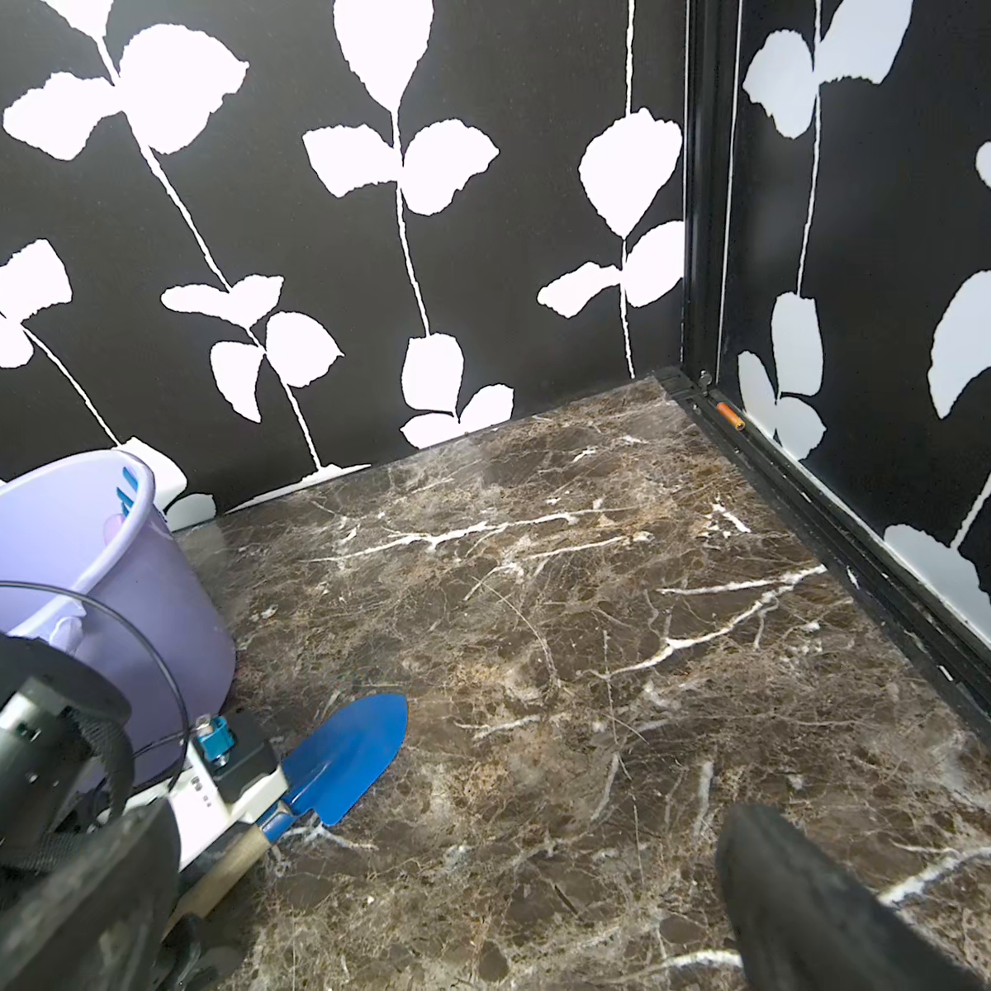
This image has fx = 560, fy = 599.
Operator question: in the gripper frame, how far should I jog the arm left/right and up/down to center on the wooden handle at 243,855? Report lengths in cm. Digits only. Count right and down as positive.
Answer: [-11.2, 21.0]
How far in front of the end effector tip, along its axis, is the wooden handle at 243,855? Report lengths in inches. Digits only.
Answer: 5.2
